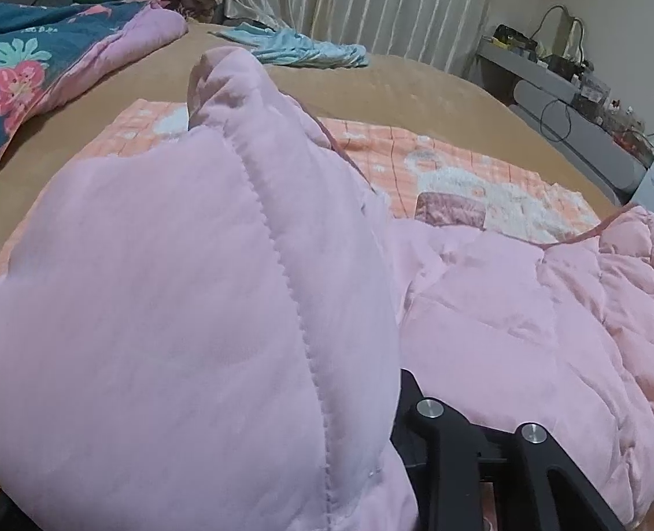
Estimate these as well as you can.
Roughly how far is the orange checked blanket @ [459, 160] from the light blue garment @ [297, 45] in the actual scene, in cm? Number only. 69.5
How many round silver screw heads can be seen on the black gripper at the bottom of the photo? There are two round silver screw heads on the gripper.
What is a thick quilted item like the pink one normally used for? Keeping someone warm
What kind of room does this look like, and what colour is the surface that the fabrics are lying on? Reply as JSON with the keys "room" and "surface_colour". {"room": "bedroom", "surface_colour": "tan"}
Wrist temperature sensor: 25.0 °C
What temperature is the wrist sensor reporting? 25.0 °C
